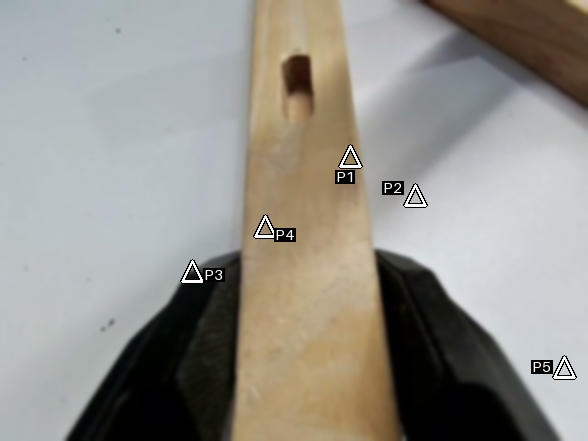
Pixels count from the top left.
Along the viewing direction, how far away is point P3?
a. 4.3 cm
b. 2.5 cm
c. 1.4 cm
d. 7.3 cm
d. 7.3 cm
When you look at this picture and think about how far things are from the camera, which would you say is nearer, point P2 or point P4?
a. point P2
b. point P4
b. point P4
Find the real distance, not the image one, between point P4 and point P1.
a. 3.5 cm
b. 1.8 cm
a. 3.5 cm
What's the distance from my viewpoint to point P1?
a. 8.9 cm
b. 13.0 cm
a. 8.9 cm
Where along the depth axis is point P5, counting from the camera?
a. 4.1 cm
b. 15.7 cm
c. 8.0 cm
c. 8.0 cm
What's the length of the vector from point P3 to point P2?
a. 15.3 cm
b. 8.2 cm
b. 8.2 cm
